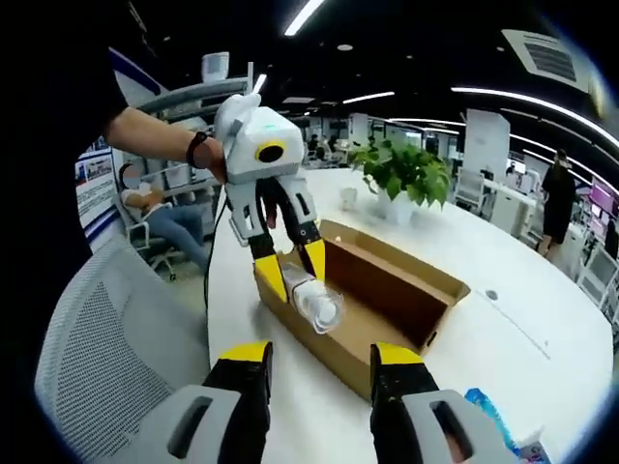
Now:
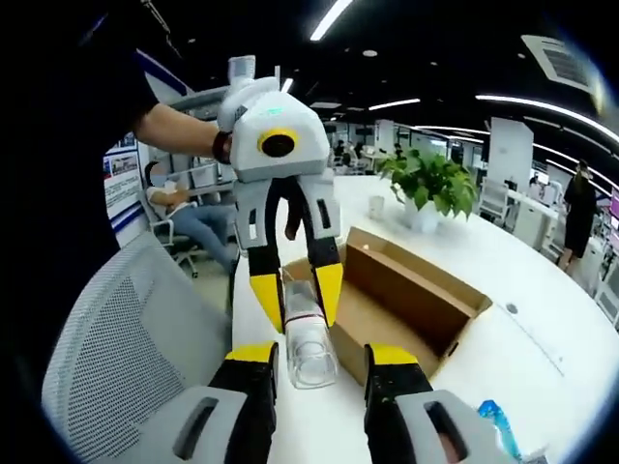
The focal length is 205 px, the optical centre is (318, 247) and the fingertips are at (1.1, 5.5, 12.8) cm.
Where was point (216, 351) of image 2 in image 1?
[196, 355]
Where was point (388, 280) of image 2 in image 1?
[361, 271]
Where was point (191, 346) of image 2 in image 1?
[171, 351]
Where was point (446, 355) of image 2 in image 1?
[425, 345]
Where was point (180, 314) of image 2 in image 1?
[157, 319]
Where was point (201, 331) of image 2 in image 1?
[180, 334]
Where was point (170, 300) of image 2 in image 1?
[146, 304]
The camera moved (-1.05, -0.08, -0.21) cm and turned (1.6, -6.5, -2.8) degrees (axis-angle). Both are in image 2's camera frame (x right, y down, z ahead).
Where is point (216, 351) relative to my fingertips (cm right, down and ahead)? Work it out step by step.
In image 1: (196, 355)
Lens distortion: too large to triangulate
Depth ~ 27.5 cm
Right of the camera ~ -16.9 cm
Down from the camera ~ 17.1 cm
Offset = (right, down, depth) - fingertips = (-16.9, 17.1, 27.5) - (1.1, 5.5, 12.8) = (-18.0, 11.6, 14.7) cm
Is that point where the fingertips would close? no
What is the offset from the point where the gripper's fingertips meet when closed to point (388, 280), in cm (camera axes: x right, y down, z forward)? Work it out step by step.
In image 1: (361, 271)
Lens distortion: small
Without the rotation = (361, 271) rotated by (-1.6, 6.5, 2.8) degrees = (385, 280)
Parallax in x = 385 - 388 = -3 px, too small to triangulate
Depth ~ 35.9 cm
Right of the camera ~ 12.8 cm
Down from the camera ~ 6.2 cm
Offset = (right, down, depth) - fingertips = (12.8, 6.2, 35.9) - (1.1, 5.5, 12.8) = (11.7, 0.7, 23.1) cm
Is that point where the fingertips would close? no
